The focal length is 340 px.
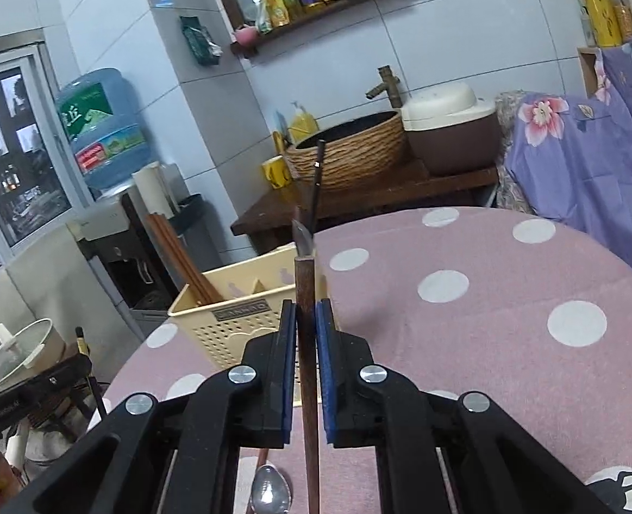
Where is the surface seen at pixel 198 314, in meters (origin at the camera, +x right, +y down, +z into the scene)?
(-0.103, 0.052, 0.280)

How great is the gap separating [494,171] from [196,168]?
892 mm

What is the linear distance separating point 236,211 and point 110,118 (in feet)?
1.73

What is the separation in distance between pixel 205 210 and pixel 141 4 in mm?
753

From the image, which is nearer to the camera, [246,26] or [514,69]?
[514,69]

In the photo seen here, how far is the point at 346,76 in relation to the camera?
1090 millimetres

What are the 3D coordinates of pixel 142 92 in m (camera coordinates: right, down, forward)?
(-0.597, -0.552, 0.931)

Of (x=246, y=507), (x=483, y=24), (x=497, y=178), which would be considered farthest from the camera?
(x=483, y=24)

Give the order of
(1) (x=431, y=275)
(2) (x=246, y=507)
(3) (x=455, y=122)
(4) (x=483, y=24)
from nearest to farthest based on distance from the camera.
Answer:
(2) (x=246, y=507) → (1) (x=431, y=275) → (3) (x=455, y=122) → (4) (x=483, y=24)

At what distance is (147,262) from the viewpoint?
0.95 metres

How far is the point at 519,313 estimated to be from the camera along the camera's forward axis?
12.77 inches

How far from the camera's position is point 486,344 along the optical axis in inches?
12.32

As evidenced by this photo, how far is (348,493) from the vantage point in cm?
23.2

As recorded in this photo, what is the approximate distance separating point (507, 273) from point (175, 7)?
4.046ft

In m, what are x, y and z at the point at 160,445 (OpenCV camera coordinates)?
(-0.038, 0.048, 0.067)

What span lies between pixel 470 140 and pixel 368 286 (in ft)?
1.40

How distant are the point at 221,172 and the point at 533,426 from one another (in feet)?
3.43

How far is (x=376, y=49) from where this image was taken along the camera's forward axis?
100.0 centimetres

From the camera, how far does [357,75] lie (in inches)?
42.34

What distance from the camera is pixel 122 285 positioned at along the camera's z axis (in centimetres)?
108.3

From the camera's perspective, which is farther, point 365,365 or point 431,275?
point 431,275

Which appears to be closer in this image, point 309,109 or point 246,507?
point 246,507

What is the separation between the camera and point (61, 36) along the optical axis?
0.85m
